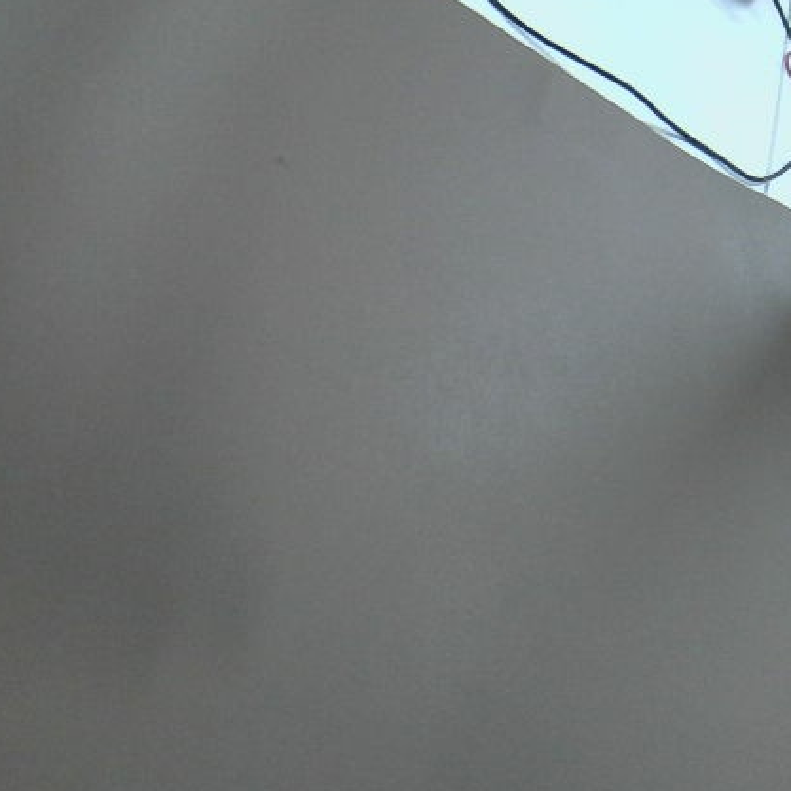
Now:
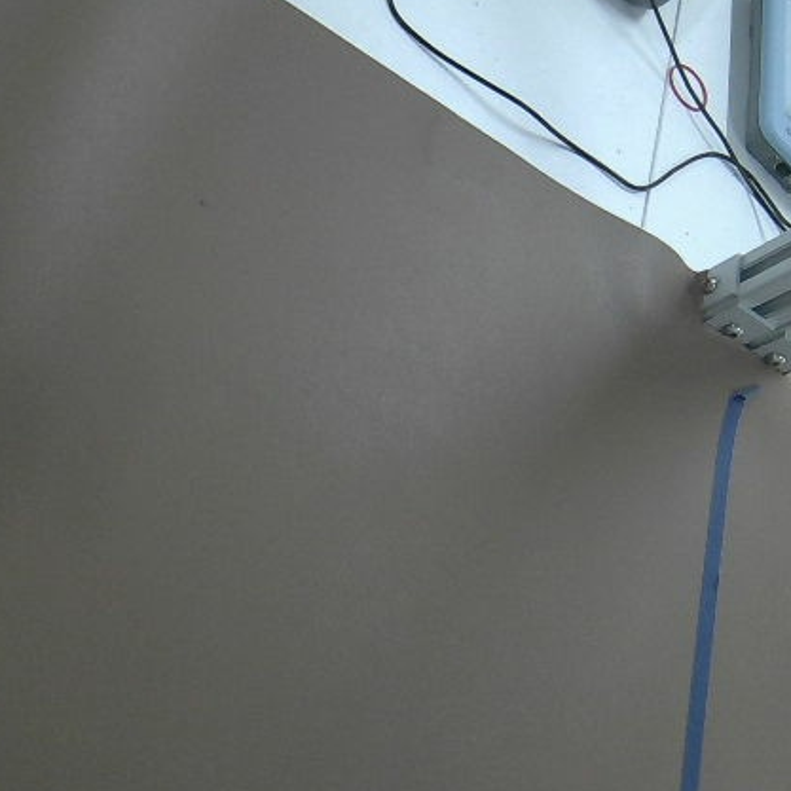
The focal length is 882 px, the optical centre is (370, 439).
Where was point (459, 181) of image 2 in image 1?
[572, 144]
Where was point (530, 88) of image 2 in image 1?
[634, 71]
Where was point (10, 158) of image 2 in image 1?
[58, 100]
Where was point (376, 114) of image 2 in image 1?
[476, 68]
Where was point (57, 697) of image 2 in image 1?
[92, 736]
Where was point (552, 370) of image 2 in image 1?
[684, 361]
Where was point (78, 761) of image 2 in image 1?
out of view
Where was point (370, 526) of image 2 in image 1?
[474, 537]
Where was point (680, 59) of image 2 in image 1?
out of view
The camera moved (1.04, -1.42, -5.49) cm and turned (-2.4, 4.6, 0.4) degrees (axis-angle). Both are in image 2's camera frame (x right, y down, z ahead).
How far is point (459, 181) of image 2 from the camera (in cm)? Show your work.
Match in image 1: (572, 144)
Lens distortion: small
With the camera's turn undone = (572, 144) rotated by (2.4, -4.6, -0.4) degrees = (499, 106)
Disparity in y = 106 − 181 = -75 px
Pixels from centre = 106 − 439 = -333 px
Depth = (focal length × move down − pixels from centre × move ahead) / disparity = (882 × (-1.42) − (-333) × (-5.49)) / (-75) = (-1252.44 − 1828.17) / (-75) = -3080.61 / (-75) = 41.1 cm
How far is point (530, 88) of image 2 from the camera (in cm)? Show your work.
Match in image 1: (634, 71)
Lens distortion: small
With the camera's turn undone = (634, 71) rotated by (2.4, -4.6, -0.4) degrees = (560, 33)
Disparity in y = 33 − 88 = -55 px
Pixels from centre = 33 − 439 = -406 px
Depth = (focal length × move down − pixels from centre × move ahead) / disparity = (882 × (-1.42) − (-406) × (-5.49)) / (-55) = (-1252.44 − 2228.94) / (-55) = -3481.38 / (-55) = 63.3 cm
